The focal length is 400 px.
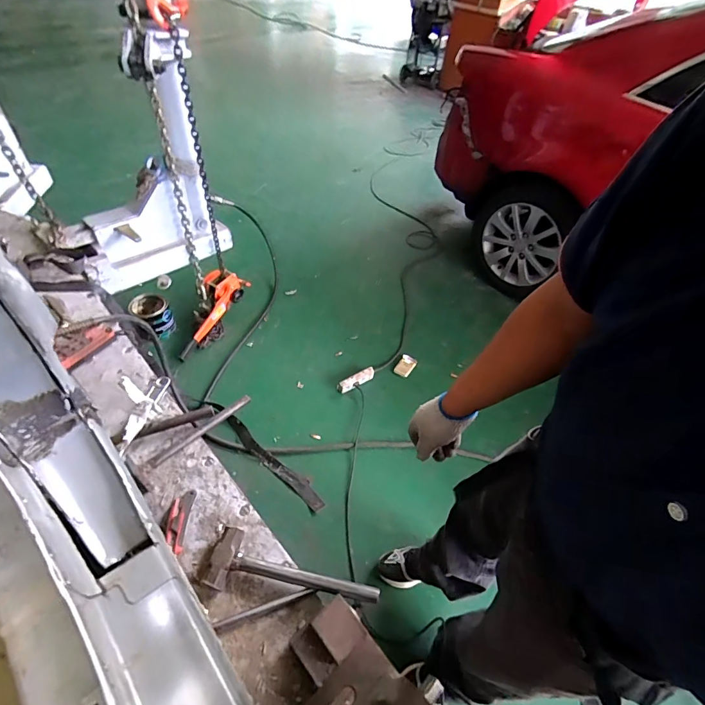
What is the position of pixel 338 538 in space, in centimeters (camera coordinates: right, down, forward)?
(-4.4, 60.9, 130.0)

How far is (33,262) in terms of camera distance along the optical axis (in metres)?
1.27

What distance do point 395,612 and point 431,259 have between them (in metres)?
1.78

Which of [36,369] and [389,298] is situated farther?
[389,298]

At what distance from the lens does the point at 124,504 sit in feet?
1.29

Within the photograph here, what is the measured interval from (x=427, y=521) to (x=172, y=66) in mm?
1675

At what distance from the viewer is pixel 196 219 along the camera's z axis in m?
1.65

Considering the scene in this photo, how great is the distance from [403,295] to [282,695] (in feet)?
5.77

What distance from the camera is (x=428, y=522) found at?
1.34m

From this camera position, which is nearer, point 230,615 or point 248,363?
point 230,615

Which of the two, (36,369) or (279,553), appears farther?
(279,553)

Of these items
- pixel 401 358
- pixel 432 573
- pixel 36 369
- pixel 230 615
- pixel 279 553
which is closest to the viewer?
pixel 36 369

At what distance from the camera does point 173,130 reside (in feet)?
4.54

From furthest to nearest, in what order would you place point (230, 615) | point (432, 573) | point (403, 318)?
point (403, 318) → point (432, 573) → point (230, 615)

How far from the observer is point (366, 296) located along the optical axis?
2.03 meters

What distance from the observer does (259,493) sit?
1.37 metres

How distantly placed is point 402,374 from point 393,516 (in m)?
0.63

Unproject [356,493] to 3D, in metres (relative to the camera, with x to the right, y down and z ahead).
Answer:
(0.016, 0.500, 1.406)

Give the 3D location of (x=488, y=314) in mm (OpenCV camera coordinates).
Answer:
(722, -203, 2092)

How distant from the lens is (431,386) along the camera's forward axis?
5.712 feet

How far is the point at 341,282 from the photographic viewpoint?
224.7 centimetres

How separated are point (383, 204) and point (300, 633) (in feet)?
8.48

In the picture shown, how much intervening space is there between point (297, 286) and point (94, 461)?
1.84 m
